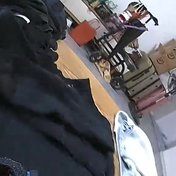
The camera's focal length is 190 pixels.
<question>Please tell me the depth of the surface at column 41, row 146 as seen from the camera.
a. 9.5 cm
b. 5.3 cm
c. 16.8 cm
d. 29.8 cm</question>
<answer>d. 29.8 cm</answer>
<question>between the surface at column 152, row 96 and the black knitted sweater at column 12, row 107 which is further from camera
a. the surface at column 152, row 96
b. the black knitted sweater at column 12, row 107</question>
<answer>a. the surface at column 152, row 96</answer>
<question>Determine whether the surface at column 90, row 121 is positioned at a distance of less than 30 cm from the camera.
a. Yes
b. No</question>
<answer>b. No</answer>
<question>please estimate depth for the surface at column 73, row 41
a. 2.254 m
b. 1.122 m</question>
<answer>a. 2.254 m</answer>
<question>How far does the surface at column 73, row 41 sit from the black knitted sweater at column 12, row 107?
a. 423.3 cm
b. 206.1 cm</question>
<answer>b. 206.1 cm</answer>
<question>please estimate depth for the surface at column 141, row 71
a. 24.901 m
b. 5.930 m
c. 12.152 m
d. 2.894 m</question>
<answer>d. 2.894 m</answer>
